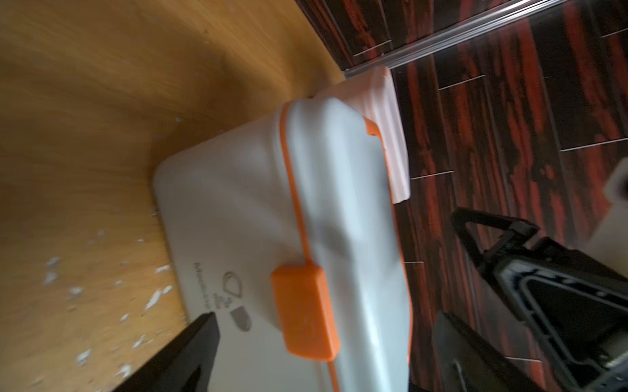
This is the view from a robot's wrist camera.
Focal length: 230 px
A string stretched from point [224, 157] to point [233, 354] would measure 132 millimetres.
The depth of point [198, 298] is 173 millimetres.
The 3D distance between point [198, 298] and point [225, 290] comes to 31 millimetres.
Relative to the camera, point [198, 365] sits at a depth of 85 millimetres.
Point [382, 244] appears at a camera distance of 156 millimetres.
